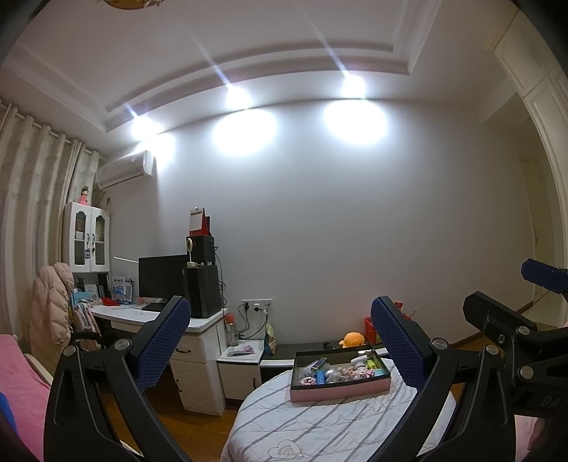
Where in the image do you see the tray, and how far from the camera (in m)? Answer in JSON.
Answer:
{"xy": [341, 386], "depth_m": 0.456}

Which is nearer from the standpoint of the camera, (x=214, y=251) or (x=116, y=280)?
(x=214, y=251)

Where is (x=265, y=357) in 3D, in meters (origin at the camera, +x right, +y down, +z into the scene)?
(-0.098, 0.868, 1.365)

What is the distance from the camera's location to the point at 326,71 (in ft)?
4.73

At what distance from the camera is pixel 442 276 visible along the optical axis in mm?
1513

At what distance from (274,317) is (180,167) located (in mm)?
1618

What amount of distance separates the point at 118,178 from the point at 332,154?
7.303ft

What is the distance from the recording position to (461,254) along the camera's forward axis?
1.51 m

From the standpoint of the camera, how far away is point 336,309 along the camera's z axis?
1.59 meters

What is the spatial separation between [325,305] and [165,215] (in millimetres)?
1618

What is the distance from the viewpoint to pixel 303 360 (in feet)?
2.24

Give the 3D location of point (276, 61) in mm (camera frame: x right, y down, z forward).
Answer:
(-18, -1420, 1389)

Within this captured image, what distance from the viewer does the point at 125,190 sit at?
77.86 inches

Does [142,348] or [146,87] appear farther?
[146,87]

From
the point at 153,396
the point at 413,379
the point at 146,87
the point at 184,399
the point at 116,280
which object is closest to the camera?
the point at 413,379

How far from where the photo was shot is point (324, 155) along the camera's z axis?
175.1cm

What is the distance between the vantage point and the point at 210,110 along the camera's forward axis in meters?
1.85

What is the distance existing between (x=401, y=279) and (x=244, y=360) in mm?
1349
